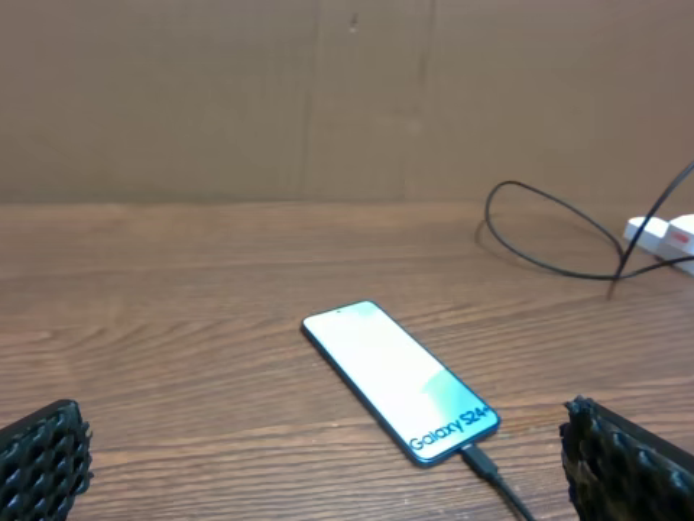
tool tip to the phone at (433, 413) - 25 cm.
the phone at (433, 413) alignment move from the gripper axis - Right: 8 cm; down: 16 cm.
